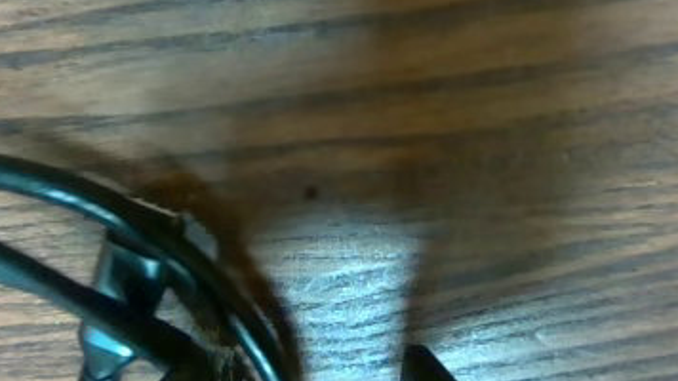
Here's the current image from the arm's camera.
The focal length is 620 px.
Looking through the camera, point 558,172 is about 0.086 m away.
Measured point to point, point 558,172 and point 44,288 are 0.080 m apart.
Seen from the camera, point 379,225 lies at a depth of 0.092 m.
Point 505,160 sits 0.086 m from the camera.
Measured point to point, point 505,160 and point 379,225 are 0.020 m apart.
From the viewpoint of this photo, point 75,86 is 0.086 m away.
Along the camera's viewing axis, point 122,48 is 0.083 m out.
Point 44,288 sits 0.098 m from the camera.
